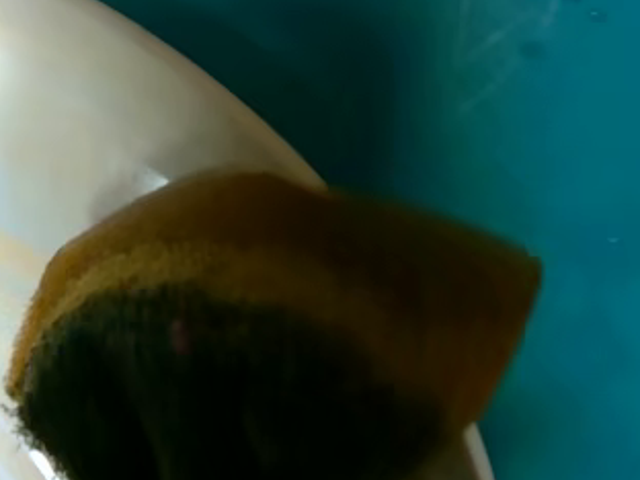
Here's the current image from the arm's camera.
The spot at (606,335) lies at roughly 9.8 cm from the camera.
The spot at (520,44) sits 8.8 cm from the camera.
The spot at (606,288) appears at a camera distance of 9.7 cm.
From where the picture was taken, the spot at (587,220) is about 9.4 cm away.
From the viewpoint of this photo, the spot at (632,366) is 10.0 cm away.
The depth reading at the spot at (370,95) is 9.0 cm.
